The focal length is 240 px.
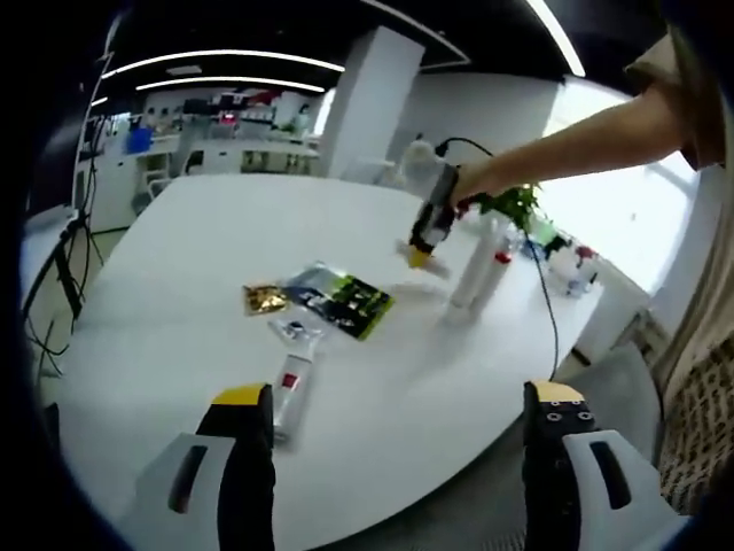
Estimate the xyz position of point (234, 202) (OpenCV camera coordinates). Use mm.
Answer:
(-446, -228, 561)

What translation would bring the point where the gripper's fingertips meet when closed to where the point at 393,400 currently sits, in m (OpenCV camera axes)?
(0.006, 0.078, 0.120)

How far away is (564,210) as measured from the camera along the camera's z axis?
1820 millimetres

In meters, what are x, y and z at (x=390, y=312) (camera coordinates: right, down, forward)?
(-0.001, 0.047, 0.373)

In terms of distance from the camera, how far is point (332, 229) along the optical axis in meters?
0.58

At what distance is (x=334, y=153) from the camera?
242.6 centimetres

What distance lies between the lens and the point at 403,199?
3.759 ft

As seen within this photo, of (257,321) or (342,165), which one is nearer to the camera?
(257,321)

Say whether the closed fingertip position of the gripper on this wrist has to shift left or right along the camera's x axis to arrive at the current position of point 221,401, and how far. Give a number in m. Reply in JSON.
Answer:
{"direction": "left", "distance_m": 0.070}

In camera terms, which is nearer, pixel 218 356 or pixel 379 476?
pixel 379 476

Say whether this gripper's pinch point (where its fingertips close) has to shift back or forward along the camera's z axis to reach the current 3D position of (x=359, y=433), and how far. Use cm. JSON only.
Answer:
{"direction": "forward", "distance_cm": 7.5}

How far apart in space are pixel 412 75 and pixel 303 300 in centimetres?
315.0

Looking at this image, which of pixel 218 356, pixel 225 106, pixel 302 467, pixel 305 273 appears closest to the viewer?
pixel 302 467

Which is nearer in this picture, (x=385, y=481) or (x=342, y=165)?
(x=385, y=481)

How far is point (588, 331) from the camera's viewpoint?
1.66 meters

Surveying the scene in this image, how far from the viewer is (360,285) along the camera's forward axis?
406 millimetres

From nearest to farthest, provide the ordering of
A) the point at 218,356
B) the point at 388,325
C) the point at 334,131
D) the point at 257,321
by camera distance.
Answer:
the point at 218,356, the point at 257,321, the point at 388,325, the point at 334,131

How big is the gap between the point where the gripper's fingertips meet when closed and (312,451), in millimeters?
127

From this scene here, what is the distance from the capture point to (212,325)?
0.781 ft

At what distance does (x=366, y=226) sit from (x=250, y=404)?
610 millimetres

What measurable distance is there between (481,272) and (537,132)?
8.446ft

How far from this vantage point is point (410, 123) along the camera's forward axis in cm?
300.7

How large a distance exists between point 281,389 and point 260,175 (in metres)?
1.02

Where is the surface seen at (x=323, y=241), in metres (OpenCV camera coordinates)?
(-0.144, -0.088, 0.506)

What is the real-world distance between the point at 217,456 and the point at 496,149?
115.58 inches

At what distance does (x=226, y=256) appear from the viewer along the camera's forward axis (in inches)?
14.05

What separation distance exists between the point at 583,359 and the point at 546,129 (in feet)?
7.69
